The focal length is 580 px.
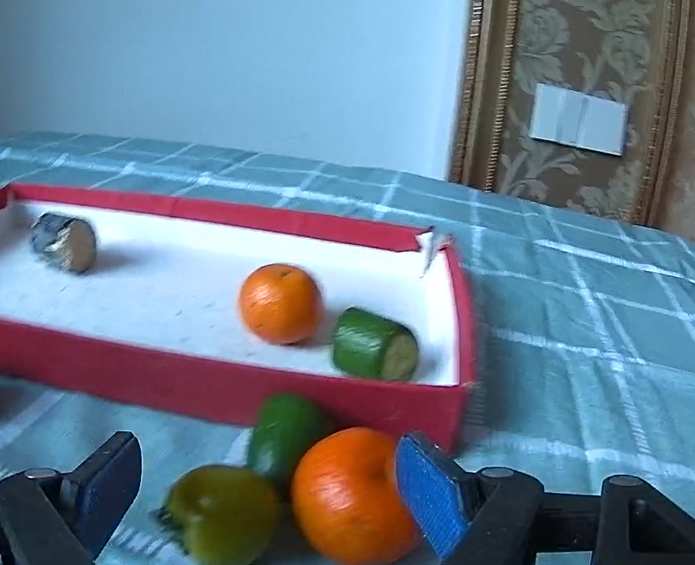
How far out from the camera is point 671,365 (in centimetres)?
32.6

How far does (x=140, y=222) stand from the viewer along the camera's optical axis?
381 millimetres

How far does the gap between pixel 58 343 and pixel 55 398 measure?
0.088ft

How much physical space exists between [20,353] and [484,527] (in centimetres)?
21.0

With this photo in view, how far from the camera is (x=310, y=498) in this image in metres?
0.16

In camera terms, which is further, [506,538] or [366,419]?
[366,419]

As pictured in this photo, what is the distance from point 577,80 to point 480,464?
2.615ft

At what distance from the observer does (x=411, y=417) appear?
0.711 ft

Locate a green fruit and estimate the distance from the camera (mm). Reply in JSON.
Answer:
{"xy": [288, 436], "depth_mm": 190}

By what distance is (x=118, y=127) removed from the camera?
2.931 ft

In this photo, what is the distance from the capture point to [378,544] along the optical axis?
0.506 feet

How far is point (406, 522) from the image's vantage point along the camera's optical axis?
6.25 inches

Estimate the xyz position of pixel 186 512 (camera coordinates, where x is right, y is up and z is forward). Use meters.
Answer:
(-0.044, -0.064, 0.150)

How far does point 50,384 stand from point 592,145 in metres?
0.89

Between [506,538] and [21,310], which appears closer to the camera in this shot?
[506,538]

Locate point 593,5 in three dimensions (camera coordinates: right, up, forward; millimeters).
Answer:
(403, 438, 800)

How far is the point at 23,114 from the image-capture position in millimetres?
867

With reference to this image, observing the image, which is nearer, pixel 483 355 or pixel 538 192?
pixel 483 355
